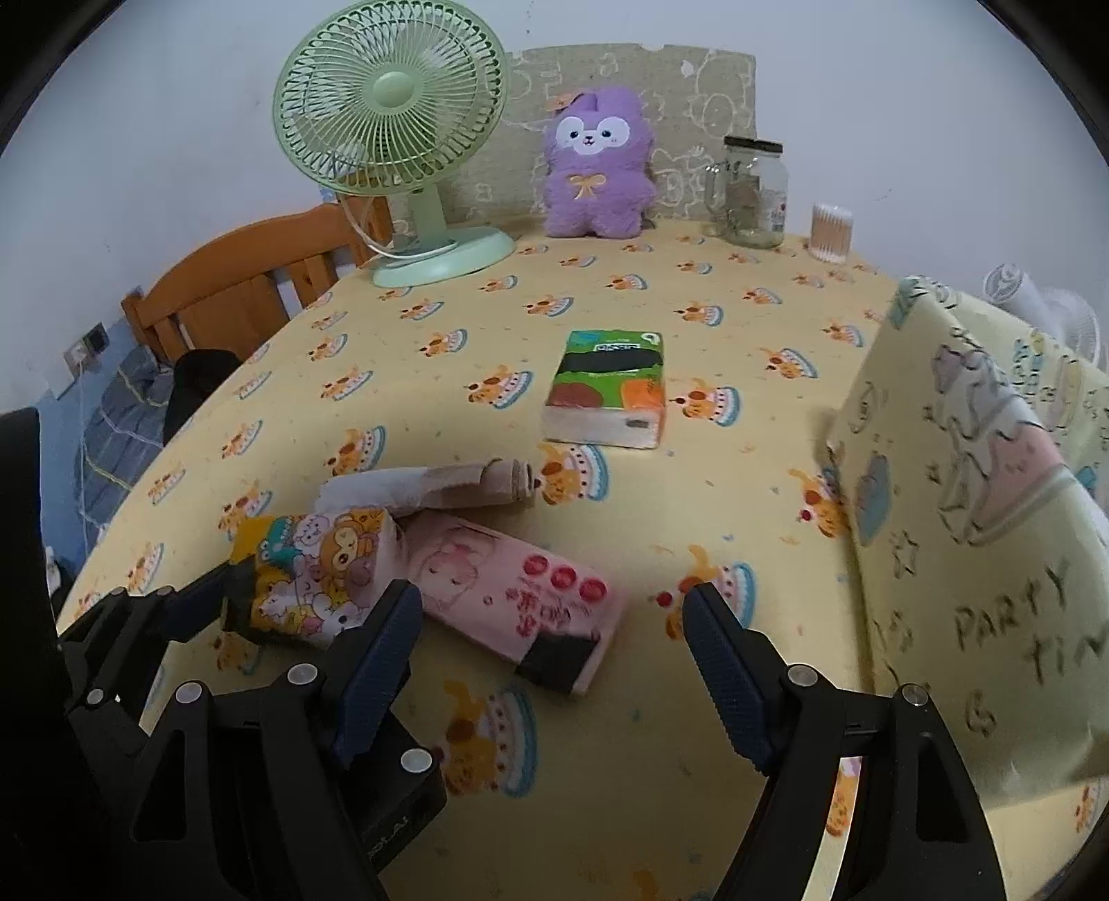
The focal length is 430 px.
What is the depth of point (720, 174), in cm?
37.8
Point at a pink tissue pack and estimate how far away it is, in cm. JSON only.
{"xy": [517, 600], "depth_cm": 13.7}
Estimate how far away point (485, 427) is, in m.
0.22
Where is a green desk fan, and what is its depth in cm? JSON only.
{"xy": [396, 139], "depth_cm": 26.8}
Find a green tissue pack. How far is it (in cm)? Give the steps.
Pixel: (607, 396)
Edges: (551, 384), (664, 392)
Apparent size = √((664 - 551)² + (392 - 384)²) = 113 px
Real size ≈ 5.2 cm
Distance from the camera = focal length · real size / apparent size = 430 · 5.2 / 113 = 19.8 cm
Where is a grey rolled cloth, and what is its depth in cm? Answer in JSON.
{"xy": [430, 489], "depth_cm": 16.2}
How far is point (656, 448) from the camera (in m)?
0.19
